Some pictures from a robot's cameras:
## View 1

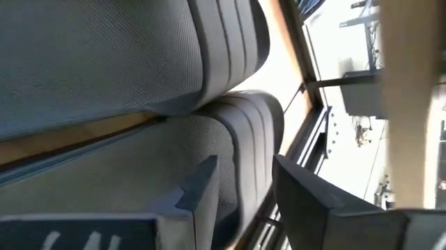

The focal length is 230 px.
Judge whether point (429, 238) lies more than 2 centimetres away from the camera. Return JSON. {"value": true}
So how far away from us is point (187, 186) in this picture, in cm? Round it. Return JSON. {"value_cm": 7}
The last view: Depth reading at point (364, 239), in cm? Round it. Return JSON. {"value_cm": 5}
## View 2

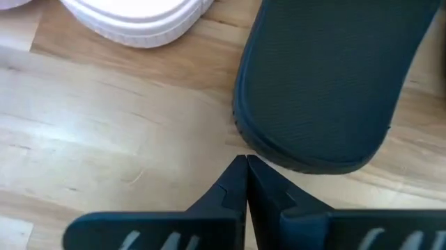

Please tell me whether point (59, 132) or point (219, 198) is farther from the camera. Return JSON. {"value": "point (59, 132)"}
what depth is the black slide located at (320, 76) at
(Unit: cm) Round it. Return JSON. {"value_cm": 11}
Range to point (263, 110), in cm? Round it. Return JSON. {"value_cm": 10}
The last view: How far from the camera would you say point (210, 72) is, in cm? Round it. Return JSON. {"value_cm": 14}
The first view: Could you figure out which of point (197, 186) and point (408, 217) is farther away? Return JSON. {"value": "point (197, 186)"}
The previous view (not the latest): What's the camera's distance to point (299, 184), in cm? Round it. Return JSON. {"value_cm": 7}
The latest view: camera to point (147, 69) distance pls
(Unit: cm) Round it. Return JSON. {"value_cm": 13}
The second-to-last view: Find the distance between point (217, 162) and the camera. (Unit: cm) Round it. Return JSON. {"value_cm": 9}
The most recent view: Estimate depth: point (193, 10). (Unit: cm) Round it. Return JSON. {"value_cm": 12}
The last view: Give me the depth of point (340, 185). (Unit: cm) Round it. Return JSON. {"value_cm": 13}
